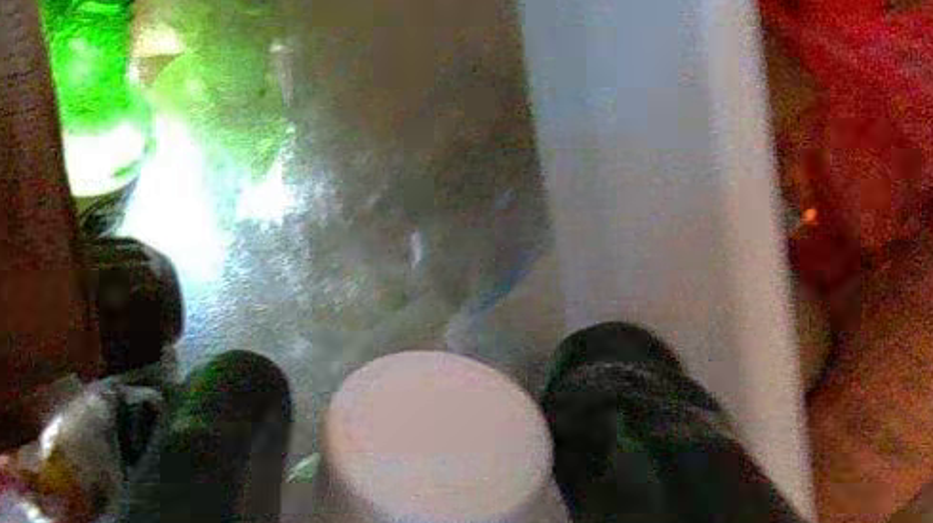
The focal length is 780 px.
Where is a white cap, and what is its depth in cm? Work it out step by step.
Location: (435, 476)
Endpoints: (322, 465), (547, 484)
Apparent size = sqrt((547 - 322)**2 + (484 - 465)**2) = 226 px
Actual size ~ 2.5 cm
Distance = focal length * actual size / apparent size = 780 * 2.5 / 226 = 8.6 cm
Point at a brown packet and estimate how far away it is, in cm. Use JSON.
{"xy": [895, 409], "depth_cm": 22.7}
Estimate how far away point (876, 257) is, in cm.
23.4
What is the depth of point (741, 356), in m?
0.094
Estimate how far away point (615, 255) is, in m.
0.116
